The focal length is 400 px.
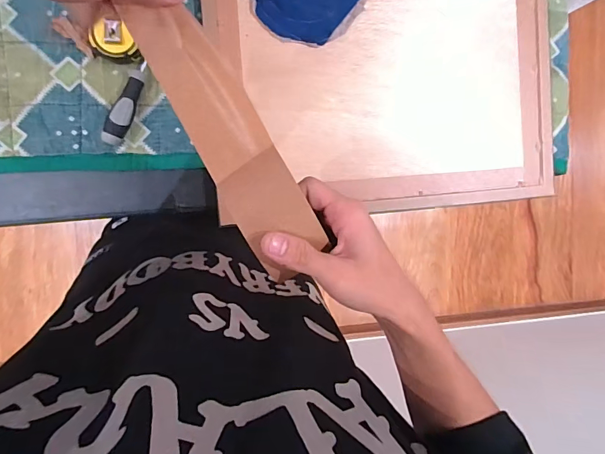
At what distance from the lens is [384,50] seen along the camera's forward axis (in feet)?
1.812

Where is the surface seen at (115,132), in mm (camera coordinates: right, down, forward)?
(-235, -121, 492)

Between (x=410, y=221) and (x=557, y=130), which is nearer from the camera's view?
(x=557, y=130)

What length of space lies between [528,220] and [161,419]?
1.584 m

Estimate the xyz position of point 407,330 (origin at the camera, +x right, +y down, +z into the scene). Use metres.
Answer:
(0.076, 0.073, 0.298)

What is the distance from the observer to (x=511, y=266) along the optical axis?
152.5 cm

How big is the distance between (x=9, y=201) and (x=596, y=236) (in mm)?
1880

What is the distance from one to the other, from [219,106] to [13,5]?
0.420m

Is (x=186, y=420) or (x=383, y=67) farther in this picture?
(x=383, y=67)

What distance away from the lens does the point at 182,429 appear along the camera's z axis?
8.78 inches

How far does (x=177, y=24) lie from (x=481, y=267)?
4.862ft

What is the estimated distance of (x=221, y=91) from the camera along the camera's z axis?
0.257 m

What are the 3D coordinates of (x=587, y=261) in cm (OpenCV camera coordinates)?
(111.3, 12.7, 158.9)

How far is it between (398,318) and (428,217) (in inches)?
47.33

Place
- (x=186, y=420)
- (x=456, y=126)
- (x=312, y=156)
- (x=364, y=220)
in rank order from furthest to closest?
(x=456, y=126) > (x=312, y=156) > (x=364, y=220) > (x=186, y=420)

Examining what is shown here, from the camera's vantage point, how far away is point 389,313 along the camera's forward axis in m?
0.288

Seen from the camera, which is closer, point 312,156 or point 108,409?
point 108,409

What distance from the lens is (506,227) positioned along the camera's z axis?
4.899 ft

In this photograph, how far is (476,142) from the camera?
598 mm

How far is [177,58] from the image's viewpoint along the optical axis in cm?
24.2

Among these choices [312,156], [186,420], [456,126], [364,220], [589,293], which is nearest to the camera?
[186,420]

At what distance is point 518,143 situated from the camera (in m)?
0.603

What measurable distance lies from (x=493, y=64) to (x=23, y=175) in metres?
0.678
